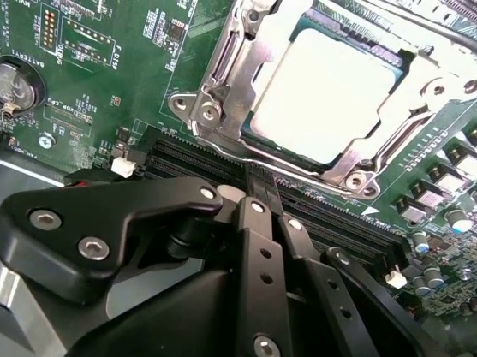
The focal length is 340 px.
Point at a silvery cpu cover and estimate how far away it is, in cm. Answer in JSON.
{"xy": [422, 90], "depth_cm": 11.8}
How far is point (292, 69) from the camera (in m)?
0.118
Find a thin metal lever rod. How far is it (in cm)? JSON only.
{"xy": [294, 167], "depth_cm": 14.7}
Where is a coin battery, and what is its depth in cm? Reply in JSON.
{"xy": [13, 83], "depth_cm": 13.6}
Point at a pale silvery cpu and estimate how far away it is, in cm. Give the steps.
Pixel: (324, 90)
Edges: (296, 153), (350, 46)
Apparent size = sqrt((350 - 296)^2 + (153 - 46)^2) = 120 px
True size ≈ 4.3 cm
Depth = focal length * true size / apparent size = 340 * 4.3 / 120 = 12.2 cm
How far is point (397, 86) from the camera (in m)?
0.118
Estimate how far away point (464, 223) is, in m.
0.153
